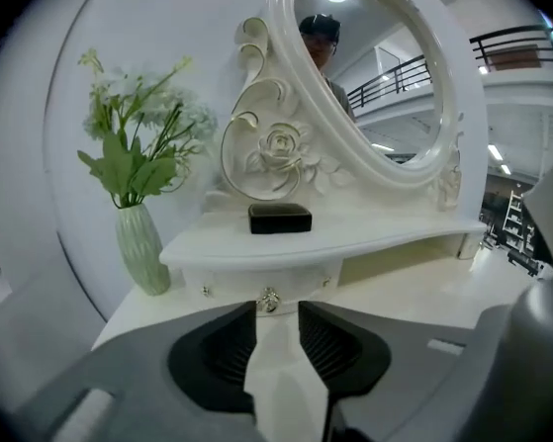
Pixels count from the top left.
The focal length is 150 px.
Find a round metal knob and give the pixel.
<269, 300>
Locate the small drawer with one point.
<247, 279>
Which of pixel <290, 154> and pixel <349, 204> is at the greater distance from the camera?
Pixel <349, 204>.
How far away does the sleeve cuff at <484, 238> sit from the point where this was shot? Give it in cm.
No sleeve cuff in this image.
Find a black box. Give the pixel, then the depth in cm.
<279, 217>, 14.8 cm
